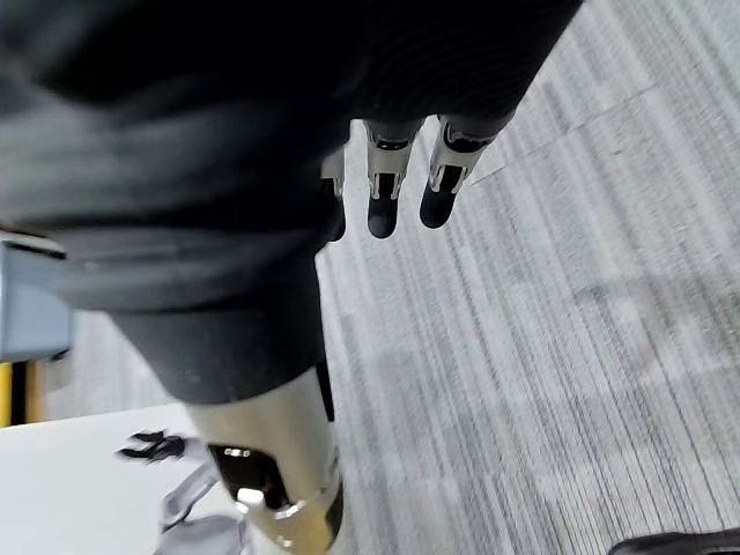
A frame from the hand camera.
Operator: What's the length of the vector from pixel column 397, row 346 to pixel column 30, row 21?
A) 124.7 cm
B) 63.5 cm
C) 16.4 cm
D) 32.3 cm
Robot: B) 63.5 cm
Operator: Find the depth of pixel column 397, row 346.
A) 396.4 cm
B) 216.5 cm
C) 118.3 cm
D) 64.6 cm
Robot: D) 64.6 cm
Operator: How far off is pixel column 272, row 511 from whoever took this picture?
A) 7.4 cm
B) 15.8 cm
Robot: A) 7.4 cm
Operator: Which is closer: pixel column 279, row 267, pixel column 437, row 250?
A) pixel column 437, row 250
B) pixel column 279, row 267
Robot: B) pixel column 279, row 267
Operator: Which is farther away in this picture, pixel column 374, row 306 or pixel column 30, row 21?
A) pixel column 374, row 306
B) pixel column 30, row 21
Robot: A) pixel column 374, row 306
